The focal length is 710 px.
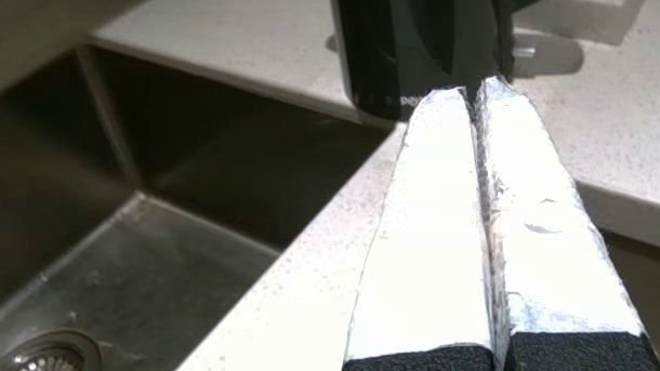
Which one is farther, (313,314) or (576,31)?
(576,31)

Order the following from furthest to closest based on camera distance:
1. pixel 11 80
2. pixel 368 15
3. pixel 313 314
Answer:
pixel 11 80, pixel 368 15, pixel 313 314

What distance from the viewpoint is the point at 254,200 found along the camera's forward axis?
741 millimetres

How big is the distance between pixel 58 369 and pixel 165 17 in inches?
14.20

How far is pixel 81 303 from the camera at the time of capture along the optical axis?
76.4cm

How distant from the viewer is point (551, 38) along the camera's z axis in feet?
1.954

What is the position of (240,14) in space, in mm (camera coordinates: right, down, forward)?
(-89, -175, 721)

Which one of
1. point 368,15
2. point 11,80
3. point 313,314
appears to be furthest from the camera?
point 11,80

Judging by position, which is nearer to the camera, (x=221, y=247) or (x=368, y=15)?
(x=368, y=15)

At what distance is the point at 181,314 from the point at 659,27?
530 millimetres

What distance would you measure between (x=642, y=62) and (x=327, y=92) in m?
0.264

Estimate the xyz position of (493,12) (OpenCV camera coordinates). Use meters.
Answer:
(0.123, -0.130, 0.510)

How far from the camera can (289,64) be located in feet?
2.091

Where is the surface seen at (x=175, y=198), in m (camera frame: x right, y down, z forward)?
(-0.174, 0.014, 0.836)

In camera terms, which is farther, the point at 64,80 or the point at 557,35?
the point at 64,80

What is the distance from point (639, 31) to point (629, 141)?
15.1 centimetres

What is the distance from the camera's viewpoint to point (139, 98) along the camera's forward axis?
76.1 cm

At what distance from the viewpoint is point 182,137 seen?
29.68 inches

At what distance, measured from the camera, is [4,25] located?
2.527ft

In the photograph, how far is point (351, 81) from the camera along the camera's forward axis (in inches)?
22.38

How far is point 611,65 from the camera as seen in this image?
554 millimetres

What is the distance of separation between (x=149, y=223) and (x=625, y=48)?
549 mm

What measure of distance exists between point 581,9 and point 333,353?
0.365 m
